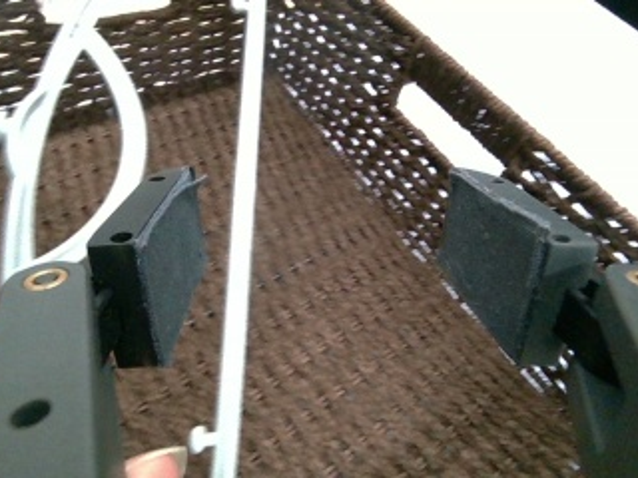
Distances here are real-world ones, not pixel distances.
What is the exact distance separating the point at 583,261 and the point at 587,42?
2.022 ft

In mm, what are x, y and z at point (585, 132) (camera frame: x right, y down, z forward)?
(268, -108, 447)

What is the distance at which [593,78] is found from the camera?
20.19 inches

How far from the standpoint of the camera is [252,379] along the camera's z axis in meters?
0.232

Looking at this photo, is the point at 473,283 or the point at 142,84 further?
the point at 142,84

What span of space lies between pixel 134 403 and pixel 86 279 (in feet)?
0.537

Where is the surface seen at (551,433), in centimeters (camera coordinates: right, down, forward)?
(13.5, 11.3, 25.7)

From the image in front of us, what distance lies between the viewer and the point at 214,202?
0.941 feet

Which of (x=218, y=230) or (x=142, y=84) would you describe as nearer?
(x=218, y=230)

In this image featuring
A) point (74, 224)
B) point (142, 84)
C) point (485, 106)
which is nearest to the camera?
point (485, 106)

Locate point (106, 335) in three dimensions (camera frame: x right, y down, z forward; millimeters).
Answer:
(-39, 18, 76)

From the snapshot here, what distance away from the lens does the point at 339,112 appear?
1.065 ft

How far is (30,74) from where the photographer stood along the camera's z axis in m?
0.263

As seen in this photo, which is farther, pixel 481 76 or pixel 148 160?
pixel 481 76

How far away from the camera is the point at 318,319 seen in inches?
10.21

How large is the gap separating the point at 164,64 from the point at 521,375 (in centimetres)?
32.7

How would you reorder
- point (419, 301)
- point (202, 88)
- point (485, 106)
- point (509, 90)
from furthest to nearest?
point (509, 90), point (202, 88), point (419, 301), point (485, 106)

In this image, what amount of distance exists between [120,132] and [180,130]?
0.042m

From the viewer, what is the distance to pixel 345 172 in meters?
0.331

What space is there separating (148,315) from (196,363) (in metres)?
0.159

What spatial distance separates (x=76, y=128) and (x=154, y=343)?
0.270 m

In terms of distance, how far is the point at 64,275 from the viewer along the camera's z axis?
7.4 cm

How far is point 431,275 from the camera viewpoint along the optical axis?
0.298 m
